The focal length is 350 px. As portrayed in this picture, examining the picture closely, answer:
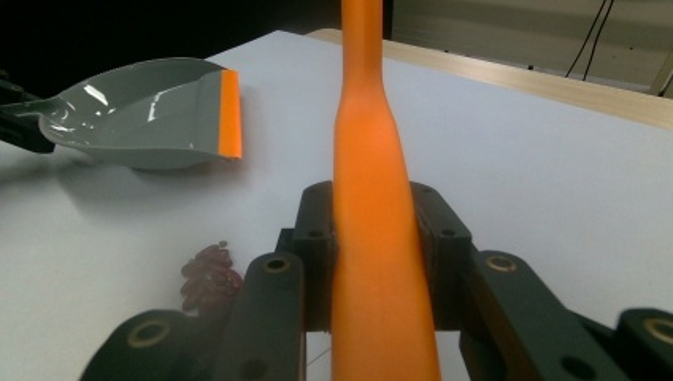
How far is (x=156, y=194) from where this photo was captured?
27.6cm

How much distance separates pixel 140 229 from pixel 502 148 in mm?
280

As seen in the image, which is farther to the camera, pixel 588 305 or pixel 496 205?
pixel 496 205

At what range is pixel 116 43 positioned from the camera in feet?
2.067

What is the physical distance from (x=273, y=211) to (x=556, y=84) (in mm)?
347

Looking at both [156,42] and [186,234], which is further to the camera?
[156,42]

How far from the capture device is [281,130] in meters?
0.329

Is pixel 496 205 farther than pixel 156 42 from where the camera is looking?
No

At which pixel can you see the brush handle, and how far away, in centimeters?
(373, 238), 8.5 centimeters

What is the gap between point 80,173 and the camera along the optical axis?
1.021 feet

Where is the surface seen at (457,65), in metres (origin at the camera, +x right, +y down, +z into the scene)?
(0.157, -0.160, 0.443)

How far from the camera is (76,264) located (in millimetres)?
227

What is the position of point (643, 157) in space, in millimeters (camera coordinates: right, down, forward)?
(221, -23, 246)

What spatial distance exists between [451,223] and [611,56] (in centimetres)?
142.1

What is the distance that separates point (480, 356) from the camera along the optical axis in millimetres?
68

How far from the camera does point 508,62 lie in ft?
4.331

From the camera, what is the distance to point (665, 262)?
0.183 meters

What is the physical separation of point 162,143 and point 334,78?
0.664ft
